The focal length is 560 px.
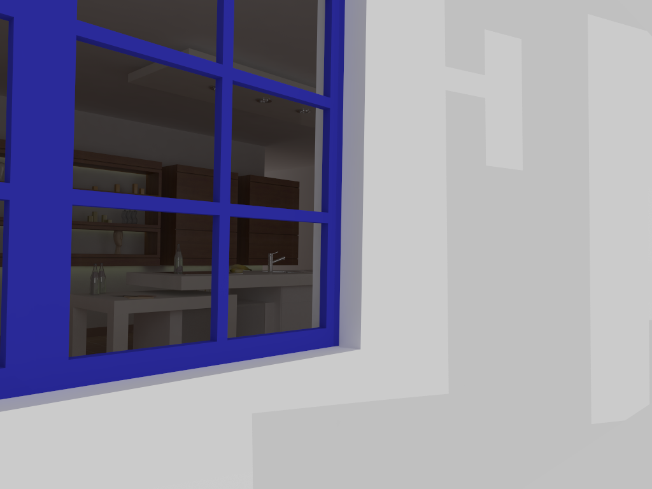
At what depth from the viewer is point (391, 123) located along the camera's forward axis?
1.73 metres

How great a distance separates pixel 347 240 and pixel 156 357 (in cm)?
66

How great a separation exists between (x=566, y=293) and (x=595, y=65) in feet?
4.14

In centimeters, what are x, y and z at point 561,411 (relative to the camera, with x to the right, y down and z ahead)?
(113, 80, 271)

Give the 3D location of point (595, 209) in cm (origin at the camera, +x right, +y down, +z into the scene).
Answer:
(145, -19, 304)

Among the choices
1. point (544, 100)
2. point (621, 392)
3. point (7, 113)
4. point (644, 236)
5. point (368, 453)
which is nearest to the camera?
point (7, 113)

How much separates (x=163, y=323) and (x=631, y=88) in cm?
352

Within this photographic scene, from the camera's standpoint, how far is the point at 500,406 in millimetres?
2256

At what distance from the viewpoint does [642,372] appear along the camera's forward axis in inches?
146

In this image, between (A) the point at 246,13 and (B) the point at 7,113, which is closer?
(B) the point at 7,113

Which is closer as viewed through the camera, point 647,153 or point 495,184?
point 495,184

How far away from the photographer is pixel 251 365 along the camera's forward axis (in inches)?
53.7

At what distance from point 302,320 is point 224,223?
3.64 m

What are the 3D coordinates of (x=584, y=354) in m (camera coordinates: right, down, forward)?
(1.35, 0.57, 2.94)

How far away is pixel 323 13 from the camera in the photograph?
1.76 m

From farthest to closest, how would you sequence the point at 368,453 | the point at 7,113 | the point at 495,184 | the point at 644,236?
the point at 644,236, the point at 495,184, the point at 368,453, the point at 7,113

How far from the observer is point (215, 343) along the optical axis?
1363mm

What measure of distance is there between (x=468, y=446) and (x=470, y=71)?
1.38 meters

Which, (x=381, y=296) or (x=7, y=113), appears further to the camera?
(x=381, y=296)

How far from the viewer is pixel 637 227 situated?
360 centimetres

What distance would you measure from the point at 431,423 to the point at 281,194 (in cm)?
619

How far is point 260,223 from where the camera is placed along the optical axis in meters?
7.60

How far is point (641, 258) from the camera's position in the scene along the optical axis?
368 cm
